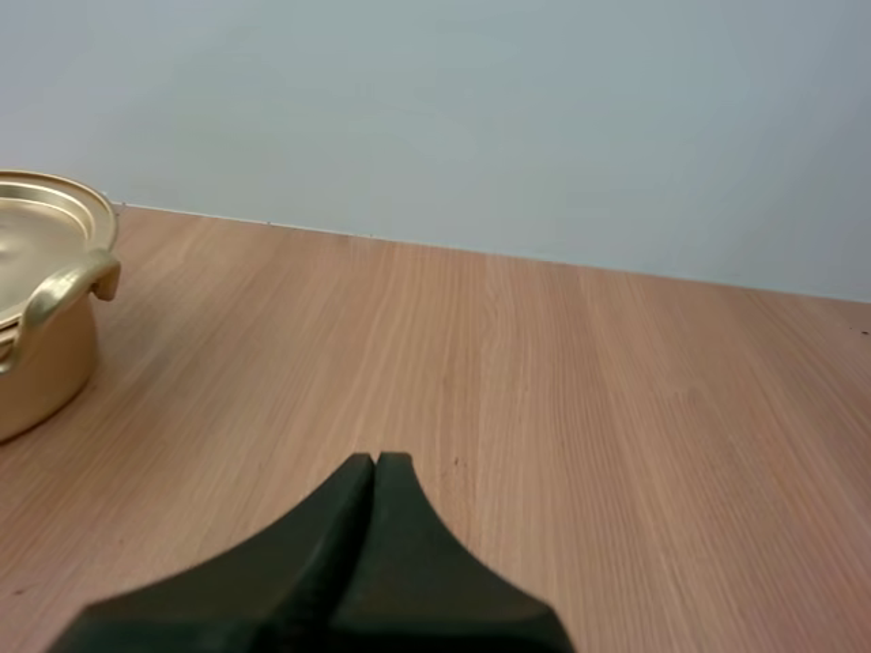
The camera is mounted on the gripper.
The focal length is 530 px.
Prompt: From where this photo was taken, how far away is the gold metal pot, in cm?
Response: Around 28.5 cm

